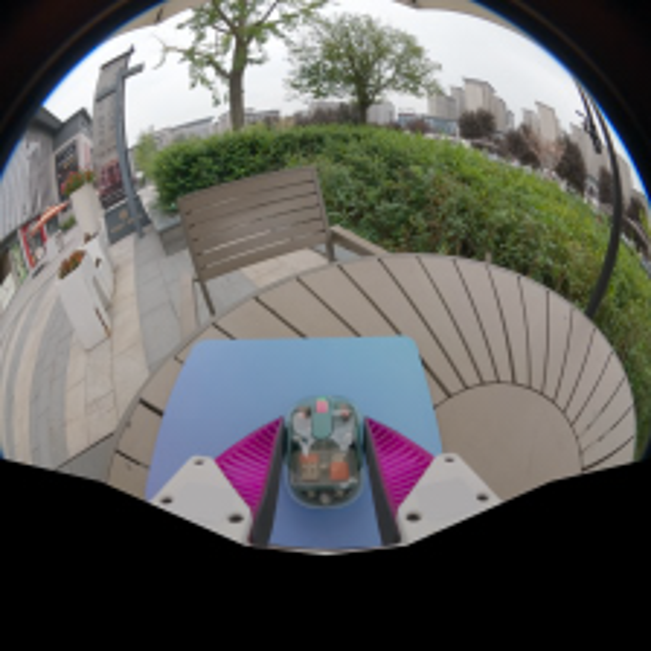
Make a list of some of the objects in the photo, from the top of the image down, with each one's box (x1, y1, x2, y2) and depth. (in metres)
- brown wooden chair: [177, 166, 334, 317]; 0.724 m
- blue mouse pad: [145, 337, 442, 549]; 0.239 m

